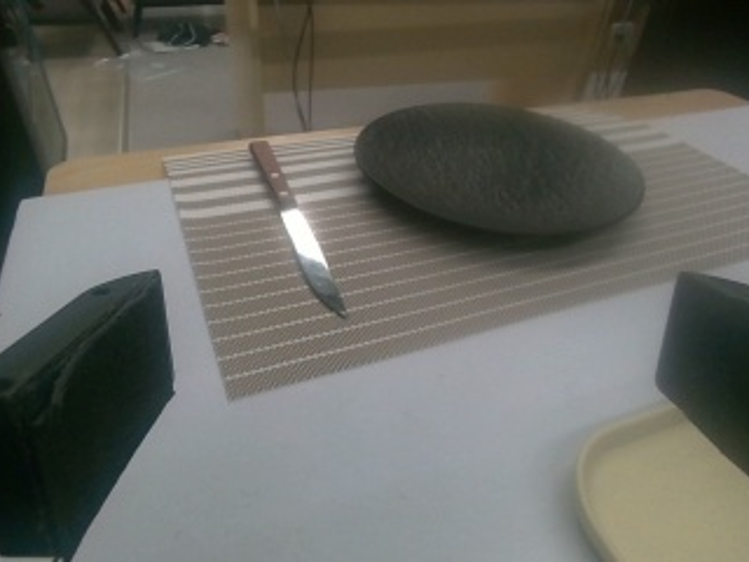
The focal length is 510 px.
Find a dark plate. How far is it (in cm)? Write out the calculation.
Position in the image: (497, 167)
Edges: (355, 150), (641, 186)
Size in the image = sqrt((641 - 355)^2 + (186 - 150)^2) = 288 px
Actual size: about 20.2 cm
Depth = focal length * actual size / size in the image = 510 * 20.2 / 288 = 35.8 cm
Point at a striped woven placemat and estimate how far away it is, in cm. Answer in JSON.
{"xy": [441, 282], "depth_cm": 29.5}
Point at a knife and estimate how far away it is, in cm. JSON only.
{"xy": [314, 265], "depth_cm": 29.7}
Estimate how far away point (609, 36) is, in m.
1.715
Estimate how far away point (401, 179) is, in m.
0.360
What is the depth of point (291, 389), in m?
0.231
